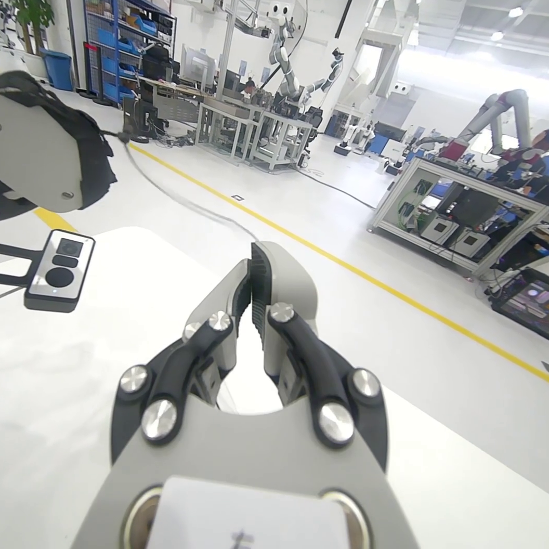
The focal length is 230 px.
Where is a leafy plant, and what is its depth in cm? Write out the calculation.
Position in the image: (36, 14)
Edge pixels: (22, 28), (53, 20)
Apparent span = √((53 - 22)² + (28 - 20)²) = 32 px
Real span ≈ 50.1 cm
Distance = focal length × real span / apparent span = 230 × 50.1 / 32 = 360.1 cm
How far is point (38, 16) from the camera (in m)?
3.59
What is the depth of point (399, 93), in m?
5.26
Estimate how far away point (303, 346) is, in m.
0.07
